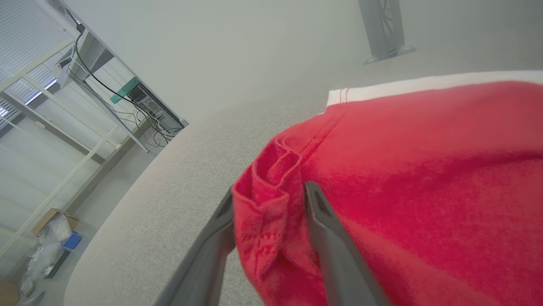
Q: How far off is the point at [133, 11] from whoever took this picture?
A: Depth: 65.6 centimetres.
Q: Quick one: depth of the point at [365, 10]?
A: That's 44.8 centimetres.
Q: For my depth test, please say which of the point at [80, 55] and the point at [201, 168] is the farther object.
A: It's the point at [80, 55].
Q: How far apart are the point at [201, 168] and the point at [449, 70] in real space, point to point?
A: It comes to 32.6 centimetres.
